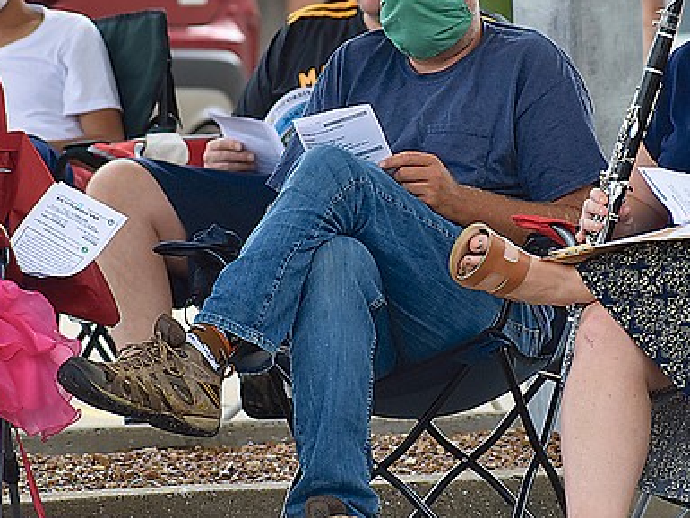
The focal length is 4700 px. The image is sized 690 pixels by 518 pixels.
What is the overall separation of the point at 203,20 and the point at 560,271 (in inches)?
372

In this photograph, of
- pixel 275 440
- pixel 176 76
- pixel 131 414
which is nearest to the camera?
pixel 131 414

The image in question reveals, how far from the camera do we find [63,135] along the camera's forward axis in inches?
503

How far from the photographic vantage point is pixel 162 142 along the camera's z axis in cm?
1171

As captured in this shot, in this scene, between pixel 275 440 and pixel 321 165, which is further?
pixel 275 440

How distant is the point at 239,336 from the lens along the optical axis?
29.8 feet

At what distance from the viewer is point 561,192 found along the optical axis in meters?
9.76

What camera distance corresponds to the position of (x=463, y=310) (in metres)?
9.30

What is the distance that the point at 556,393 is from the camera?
9.96 metres

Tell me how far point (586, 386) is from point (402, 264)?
0.74 metres

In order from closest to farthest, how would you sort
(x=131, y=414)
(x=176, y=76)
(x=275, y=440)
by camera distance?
(x=131, y=414) < (x=275, y=440) < (x=176, y=76)

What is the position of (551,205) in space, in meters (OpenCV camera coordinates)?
(0.42, -0.11, 9.69)

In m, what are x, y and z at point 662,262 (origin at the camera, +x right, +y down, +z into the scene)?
(0.58, 0.01, 8.66)

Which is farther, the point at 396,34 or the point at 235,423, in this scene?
the point at 235,423

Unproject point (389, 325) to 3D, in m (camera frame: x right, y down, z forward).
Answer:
(0.09, 0.13, 9.43)

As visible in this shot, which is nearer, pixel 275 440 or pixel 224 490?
pixel 224 490

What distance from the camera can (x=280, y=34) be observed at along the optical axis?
12.1 metres

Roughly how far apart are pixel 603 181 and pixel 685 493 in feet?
2.22

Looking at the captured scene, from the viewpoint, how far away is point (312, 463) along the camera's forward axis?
913 centimetres

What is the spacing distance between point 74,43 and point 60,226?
130 inches

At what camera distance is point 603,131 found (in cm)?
1173

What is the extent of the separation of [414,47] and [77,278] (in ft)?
3.12

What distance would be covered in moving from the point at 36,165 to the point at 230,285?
82 centimetres
